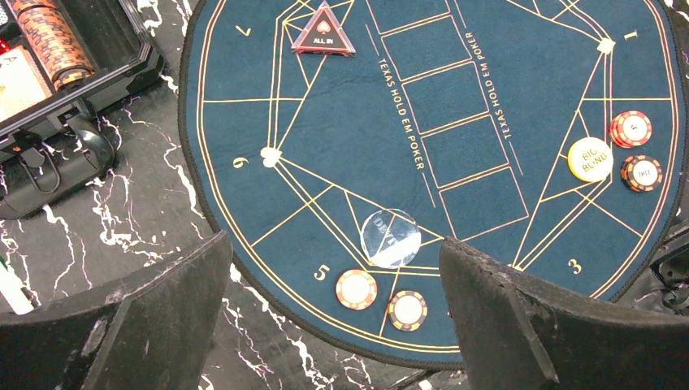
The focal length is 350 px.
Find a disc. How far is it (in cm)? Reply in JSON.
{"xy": [357, 288], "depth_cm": 36.2}
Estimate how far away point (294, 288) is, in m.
0.370
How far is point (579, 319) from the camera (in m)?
0.064
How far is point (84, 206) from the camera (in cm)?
37.0
